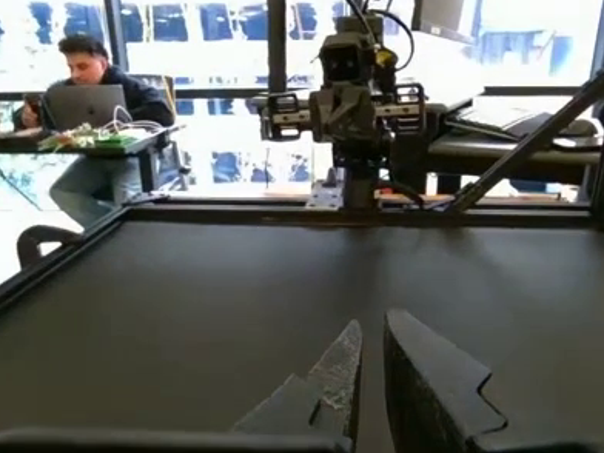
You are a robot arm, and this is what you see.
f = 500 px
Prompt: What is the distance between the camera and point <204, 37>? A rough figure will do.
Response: 310 centimeters.

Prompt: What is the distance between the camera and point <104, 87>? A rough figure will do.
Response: 215 centimeters.

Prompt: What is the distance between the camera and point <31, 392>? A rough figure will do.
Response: 37 centimeters.

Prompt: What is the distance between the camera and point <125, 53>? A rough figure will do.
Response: 317 centimeters.

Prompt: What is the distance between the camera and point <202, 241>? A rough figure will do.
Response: 68 centimeters.

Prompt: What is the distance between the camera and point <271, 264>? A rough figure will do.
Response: 60 centimeters.

